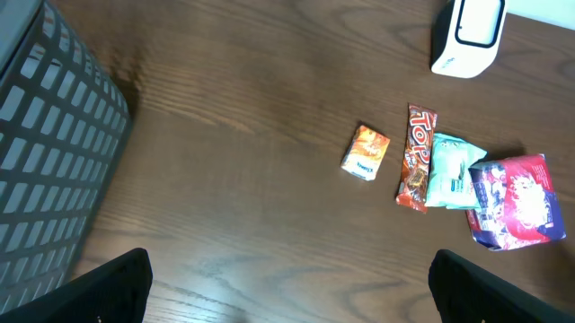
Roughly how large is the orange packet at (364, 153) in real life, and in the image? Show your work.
Real span ≈ 7.7 cm
Edge pixels: (355, 175), (375, 132)
Span in the image = √((375 − 355)² + (175 − 132)²) = 47 px
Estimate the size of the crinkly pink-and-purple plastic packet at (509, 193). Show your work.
Real span ≈ 13.1 cm
Edge pixels: (503, 160), (521, 247)
Span in the image = √((521 − 503)² + (247 − 160)²) = 89 px
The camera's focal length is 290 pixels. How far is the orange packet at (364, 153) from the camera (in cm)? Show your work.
Depth = focal length × real span ÷ span in the image = 290 × 7.7 ÷ 47 = 47.5 cm
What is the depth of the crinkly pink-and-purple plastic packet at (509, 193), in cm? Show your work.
Depth = focal length × real span ÷ span in the image = 290 × 13.1 ÷ 89 = 42.7 cm
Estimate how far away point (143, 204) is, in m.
0.441
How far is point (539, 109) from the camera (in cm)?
53.4
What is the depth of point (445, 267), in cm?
8.7
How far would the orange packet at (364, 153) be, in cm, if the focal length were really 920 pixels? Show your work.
Depth = focal length × real span ÷ span in the image = 920 × 7.7 ÷ 47 = 150.7 cm
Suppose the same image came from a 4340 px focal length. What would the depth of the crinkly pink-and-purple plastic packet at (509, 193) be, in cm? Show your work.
Depth = focal length × real span ÷ span in the image = 4340 × 13.1 ÷ 89 = 638.8 cm
